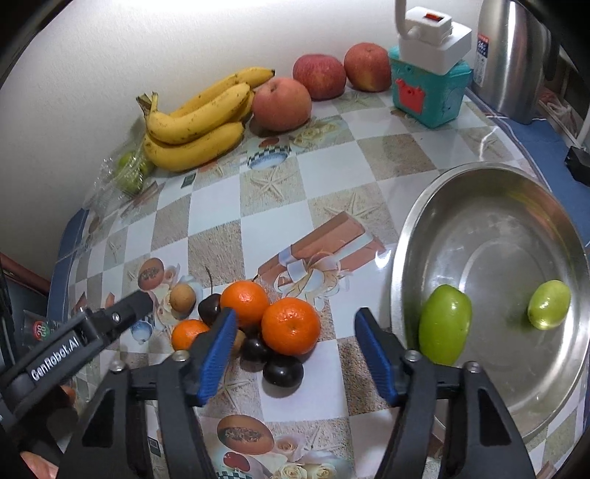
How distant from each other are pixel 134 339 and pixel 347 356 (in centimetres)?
23.8

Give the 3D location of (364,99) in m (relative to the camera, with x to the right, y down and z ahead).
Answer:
(0.097, -0.210, 0.245)

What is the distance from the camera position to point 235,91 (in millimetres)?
221

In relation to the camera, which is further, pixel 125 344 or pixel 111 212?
pixel 111 212

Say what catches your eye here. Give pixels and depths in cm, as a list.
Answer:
- metal bowl (417,236): 13.9 cm

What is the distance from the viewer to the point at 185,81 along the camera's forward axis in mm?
265

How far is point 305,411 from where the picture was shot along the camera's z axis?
0.139 m

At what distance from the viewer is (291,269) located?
0.605ft

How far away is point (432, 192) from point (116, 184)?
424 mm

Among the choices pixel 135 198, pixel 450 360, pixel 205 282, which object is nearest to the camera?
pixel 450 360

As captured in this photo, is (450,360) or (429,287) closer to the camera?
(450,360)

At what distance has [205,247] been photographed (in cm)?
21.8

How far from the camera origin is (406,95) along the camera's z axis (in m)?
0.190

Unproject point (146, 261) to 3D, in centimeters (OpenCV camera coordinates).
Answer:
(-18.3, 1.0, 24.0)

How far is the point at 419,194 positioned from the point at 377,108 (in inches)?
5.69

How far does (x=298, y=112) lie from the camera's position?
8.74 inches

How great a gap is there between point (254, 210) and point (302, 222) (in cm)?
5.1

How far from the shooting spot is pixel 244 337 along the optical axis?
160 millimetres
